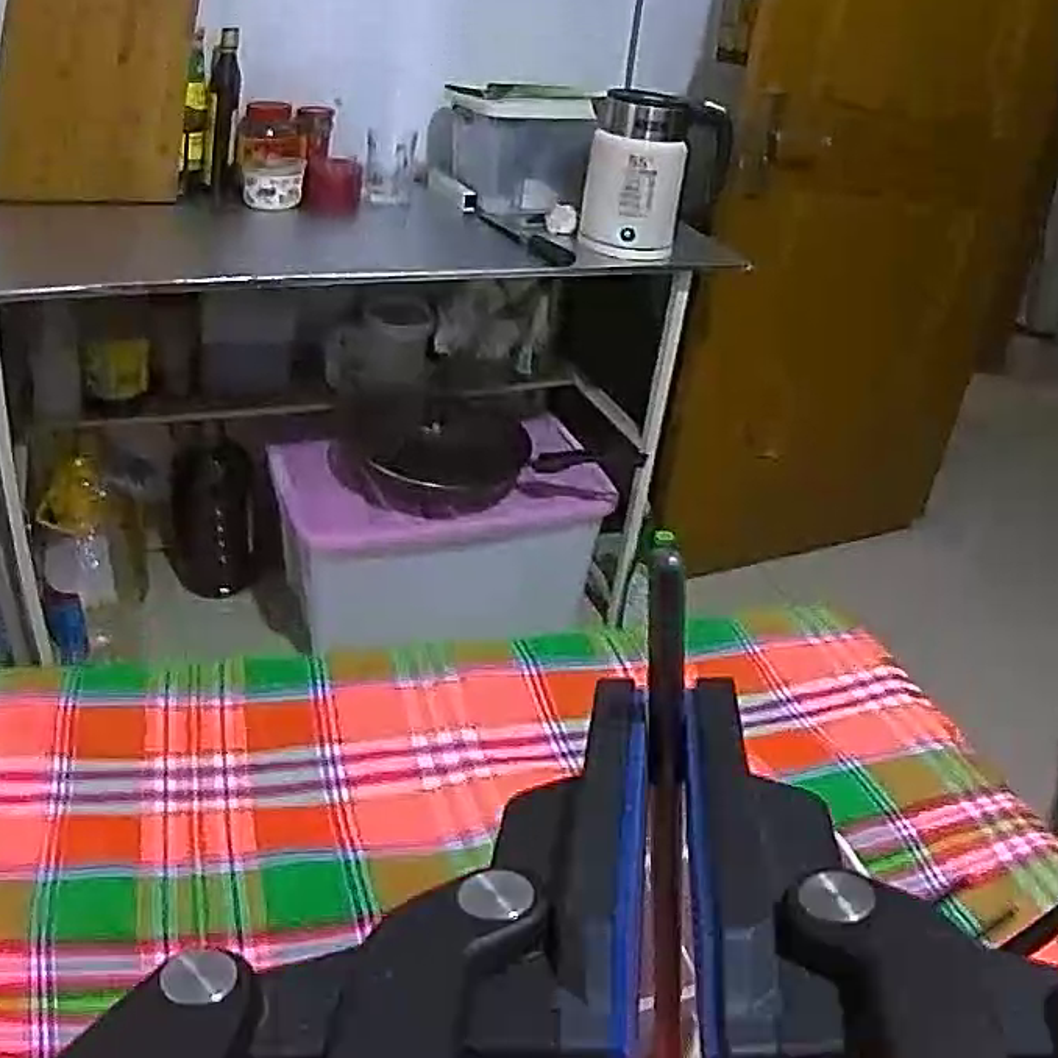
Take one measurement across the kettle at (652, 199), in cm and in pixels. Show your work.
Actual size ~ 24.8 cm
Edges: (642, 258), (670, 94)
Size in pixels = sqrt((670 - 642)**2 + (258 - 94)**2) = 166 px
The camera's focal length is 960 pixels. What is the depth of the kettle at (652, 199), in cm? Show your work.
Depth = focal length * actual size / size in pixels = 960 * 24.8 / 166 = 143.4 cm
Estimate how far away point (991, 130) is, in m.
1.830
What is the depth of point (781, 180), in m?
1.590
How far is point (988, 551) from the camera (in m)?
2.338
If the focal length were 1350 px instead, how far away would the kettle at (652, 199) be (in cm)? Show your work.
Depth = focal length * actual size / size in pixels = 1350 * 24.8 / 166 = 201.7 cm
